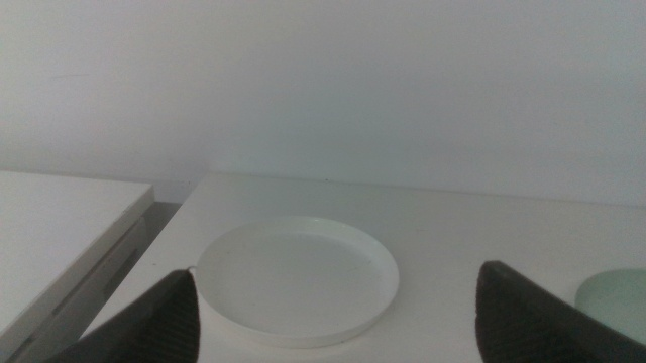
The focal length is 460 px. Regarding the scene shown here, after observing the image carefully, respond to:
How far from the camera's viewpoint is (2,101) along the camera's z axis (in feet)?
2.075

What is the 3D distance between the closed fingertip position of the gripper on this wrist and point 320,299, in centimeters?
29.6

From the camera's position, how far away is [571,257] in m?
0.499

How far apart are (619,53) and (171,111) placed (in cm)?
57.0

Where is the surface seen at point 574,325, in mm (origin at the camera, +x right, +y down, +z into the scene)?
(45, 26, 84)

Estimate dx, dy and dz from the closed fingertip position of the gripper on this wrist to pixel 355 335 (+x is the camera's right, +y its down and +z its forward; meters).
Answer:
(0.018, 0.092, 0.245)

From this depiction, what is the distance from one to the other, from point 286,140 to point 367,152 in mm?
114

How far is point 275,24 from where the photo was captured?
22.20 inches

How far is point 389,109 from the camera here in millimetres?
598

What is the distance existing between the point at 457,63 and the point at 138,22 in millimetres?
401

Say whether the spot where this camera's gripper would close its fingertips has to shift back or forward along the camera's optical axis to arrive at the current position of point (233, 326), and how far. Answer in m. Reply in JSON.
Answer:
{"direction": "forward", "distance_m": 0.232}

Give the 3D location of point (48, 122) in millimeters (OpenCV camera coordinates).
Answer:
(-390, -86, 642)

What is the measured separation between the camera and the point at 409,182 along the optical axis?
2.101 ft

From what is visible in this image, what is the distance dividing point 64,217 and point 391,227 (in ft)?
1.220

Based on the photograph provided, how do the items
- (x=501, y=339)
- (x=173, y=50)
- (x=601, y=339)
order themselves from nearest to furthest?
(x=601, y=339)
(x=501, y=339)
(x=173, y=50)

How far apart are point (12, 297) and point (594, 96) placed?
661mm

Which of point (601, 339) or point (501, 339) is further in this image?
point (501, 339)

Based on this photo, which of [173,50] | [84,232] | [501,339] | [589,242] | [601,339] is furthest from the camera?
[173,50]

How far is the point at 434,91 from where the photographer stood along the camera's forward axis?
58.4 cm

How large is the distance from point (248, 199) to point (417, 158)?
0.234 meters

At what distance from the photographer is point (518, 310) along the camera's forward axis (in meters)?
0.096

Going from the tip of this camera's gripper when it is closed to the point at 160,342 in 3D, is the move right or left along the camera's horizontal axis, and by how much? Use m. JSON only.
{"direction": "left", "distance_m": 0.038}

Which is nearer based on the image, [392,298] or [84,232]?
[392,298]

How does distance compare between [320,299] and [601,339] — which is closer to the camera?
[601,339]

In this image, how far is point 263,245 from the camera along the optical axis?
48.0 centimetres

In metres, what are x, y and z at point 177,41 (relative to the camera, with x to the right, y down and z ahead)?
(-0.191, -0.180, 0.581)

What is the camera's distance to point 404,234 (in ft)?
1.720
